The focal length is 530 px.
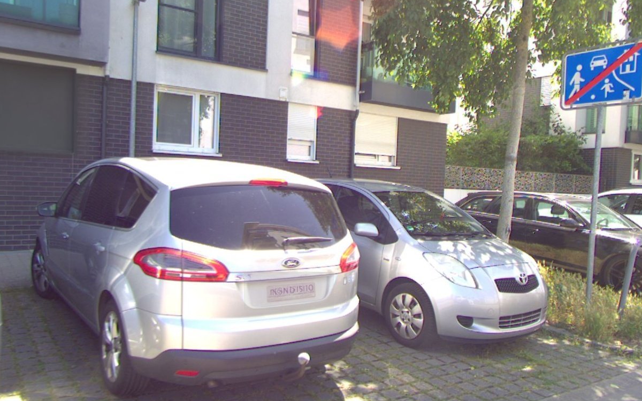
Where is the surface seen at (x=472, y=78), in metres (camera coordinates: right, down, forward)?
(2.55, -1.98, 9.10)

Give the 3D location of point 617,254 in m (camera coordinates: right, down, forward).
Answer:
(4.36, 0.77, 8.06)

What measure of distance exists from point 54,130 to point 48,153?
582 mm

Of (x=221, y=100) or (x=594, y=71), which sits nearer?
(x=594, y=71)

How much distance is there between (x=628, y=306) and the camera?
6107 millimetres

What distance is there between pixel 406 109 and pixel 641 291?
8204mm

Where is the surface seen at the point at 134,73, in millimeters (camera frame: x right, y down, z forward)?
(-3531, -2304, 9759)

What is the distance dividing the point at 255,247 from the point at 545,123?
20.6 m

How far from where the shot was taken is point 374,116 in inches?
527

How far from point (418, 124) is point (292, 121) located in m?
3.95

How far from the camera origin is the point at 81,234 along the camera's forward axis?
4096 mm

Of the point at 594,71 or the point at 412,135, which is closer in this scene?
the point at 594,71

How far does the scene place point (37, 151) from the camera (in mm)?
8868

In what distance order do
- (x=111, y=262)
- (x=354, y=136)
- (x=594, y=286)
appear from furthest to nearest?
(x=354, y=136)
(x=594, y=286)
(x=111, y=262)

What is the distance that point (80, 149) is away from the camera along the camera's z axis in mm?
9290

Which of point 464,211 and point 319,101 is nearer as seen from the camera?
point 464,211

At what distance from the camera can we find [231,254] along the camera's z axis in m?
3.24

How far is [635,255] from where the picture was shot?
25.9 feet

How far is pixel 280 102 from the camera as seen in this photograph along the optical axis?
11.7m

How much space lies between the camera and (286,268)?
344 centimetres

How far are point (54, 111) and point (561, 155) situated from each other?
59.3 feet

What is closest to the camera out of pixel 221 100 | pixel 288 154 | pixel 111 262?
pixel 111 262

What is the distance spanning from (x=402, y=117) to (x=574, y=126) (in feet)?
33.7
